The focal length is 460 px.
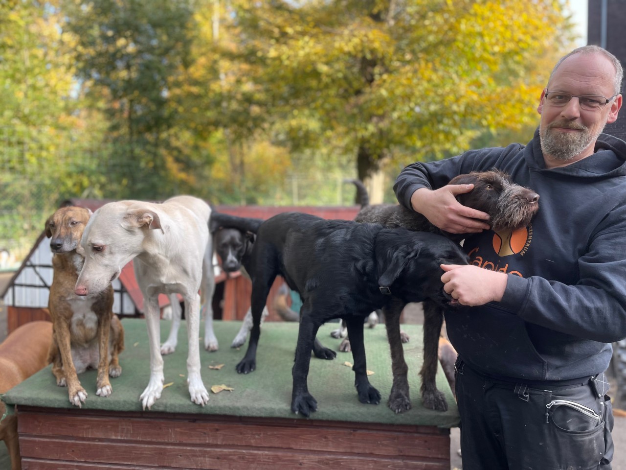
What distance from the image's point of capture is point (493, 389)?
2260 mm

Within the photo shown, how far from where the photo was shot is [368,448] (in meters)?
2.92

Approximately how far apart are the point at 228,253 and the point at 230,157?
20082 mm

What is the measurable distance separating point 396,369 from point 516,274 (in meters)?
1.10

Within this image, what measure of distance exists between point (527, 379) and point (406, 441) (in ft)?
3.48

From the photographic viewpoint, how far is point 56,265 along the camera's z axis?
3127 mm

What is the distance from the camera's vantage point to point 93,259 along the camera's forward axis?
2.61 meters

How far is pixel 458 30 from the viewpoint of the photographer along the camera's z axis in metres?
10.1

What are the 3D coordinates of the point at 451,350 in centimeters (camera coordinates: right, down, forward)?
(127, 106, 426)

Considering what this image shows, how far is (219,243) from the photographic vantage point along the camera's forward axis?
4.24 m

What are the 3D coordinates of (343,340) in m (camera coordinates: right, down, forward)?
(0.27, 0.93, 4.12)

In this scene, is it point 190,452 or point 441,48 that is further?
point 441,48

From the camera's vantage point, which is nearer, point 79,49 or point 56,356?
point 56,356

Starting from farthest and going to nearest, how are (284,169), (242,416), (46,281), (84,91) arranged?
(284,169) → (84,91) → (46,281) → (242,416)

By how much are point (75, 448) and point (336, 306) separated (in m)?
2.06

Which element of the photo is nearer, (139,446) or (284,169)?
(139,446)

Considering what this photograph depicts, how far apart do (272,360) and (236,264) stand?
0.95m

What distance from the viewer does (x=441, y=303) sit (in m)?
2.42

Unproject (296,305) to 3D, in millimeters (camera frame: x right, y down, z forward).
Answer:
(-256, 1073, 7062)

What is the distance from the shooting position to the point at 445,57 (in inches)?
423

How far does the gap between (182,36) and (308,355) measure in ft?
49.5

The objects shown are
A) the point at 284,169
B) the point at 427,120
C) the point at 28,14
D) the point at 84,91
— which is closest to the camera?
the point at 427,120

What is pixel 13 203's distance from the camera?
42.2 feet
